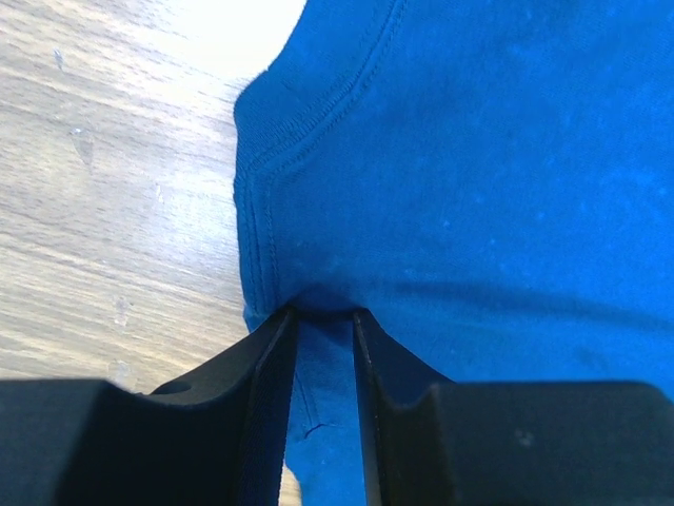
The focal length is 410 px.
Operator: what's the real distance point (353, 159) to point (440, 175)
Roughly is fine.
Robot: The straight-line distance between point (353, 159) and point (440, 175) is 29 millimeters.
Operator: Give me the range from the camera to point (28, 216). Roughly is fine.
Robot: The distance from the camera to point (28, 216) comes out to 139 millimeters.
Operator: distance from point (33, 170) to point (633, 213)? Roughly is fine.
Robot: The segment joining point (33, 170) and point (633, 213) has a length of 203 millimeters.
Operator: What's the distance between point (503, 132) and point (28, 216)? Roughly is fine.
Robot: The Euclidean distance from point (503, 132) to point (28, 216) measures 160 millimeters.
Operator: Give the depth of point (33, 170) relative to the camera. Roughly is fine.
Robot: Point (33, 170) has a depth from the camera of 133 millimeters.
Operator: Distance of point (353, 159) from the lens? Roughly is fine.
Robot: Measured from the camera, point (353, 159) is 132 millimeters away.
